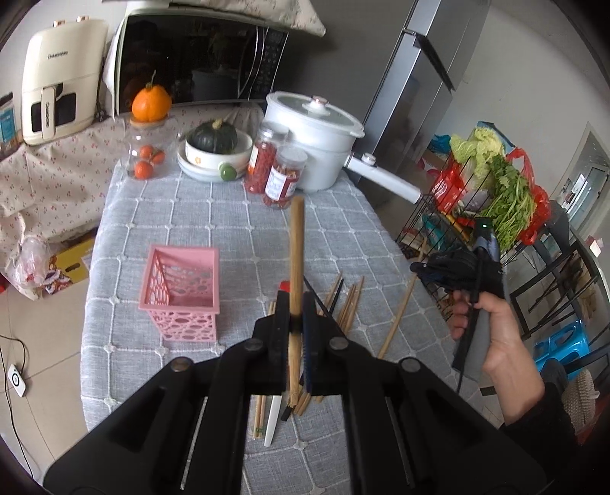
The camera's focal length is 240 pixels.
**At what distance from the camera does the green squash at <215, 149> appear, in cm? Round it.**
It's about 43 cm away.

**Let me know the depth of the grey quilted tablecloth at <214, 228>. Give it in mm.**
Close to 384 mm.

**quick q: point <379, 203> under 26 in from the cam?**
nope

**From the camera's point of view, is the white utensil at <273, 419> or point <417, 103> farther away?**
Point <417, 103> is farther.

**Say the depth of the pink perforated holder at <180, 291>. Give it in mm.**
About 276 mm.

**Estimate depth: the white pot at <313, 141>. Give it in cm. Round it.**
The white pot at <313, 141> sits about 43 cm away.

